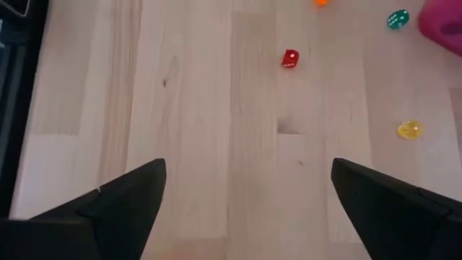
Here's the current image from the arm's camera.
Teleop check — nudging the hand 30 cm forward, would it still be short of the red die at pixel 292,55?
No
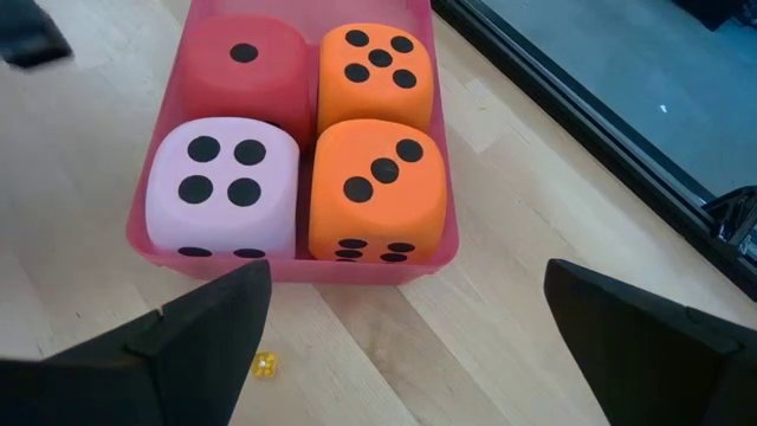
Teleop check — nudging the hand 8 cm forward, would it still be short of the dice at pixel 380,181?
Yes
